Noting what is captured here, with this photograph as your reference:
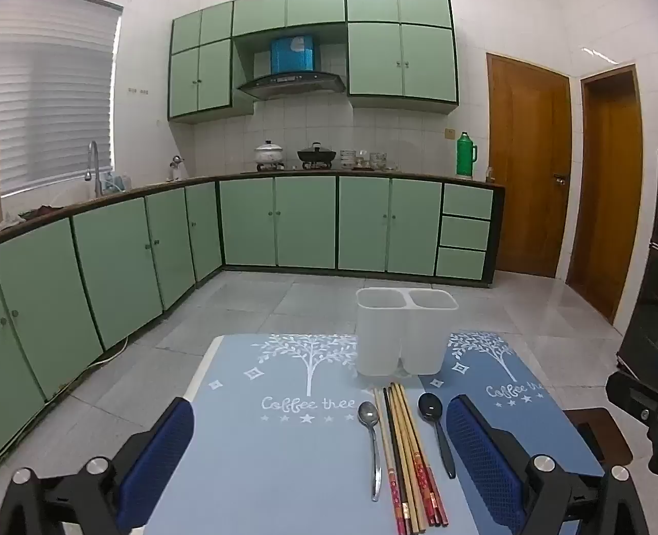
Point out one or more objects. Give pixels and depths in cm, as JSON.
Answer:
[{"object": "light blue mat", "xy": [269, 472], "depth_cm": 29.2}]

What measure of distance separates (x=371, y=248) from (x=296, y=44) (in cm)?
177.2

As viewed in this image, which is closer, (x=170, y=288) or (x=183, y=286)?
(x=170, y=288)

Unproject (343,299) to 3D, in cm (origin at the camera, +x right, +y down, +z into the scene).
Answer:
(8.9, 20.2, 196.5)

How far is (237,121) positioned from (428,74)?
5.641ft

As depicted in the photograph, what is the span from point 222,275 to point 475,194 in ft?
6.51

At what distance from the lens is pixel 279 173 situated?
2.19 m

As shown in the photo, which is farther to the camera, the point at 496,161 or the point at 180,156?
the point at 180,156

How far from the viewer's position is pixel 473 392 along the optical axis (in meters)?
0.42

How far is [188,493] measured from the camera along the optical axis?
24.8 cm

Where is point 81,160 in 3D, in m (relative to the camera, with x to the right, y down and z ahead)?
(-1.566, -0.757, 1.467)

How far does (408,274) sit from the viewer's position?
2261mm

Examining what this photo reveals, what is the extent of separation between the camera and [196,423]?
1.161 ft

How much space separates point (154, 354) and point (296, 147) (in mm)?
2048

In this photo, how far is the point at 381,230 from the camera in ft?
7.19

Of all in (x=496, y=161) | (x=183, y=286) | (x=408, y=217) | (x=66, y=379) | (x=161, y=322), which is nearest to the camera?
(x=66, y=379)

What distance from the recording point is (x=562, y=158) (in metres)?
2.19

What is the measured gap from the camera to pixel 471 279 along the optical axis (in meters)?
2.17
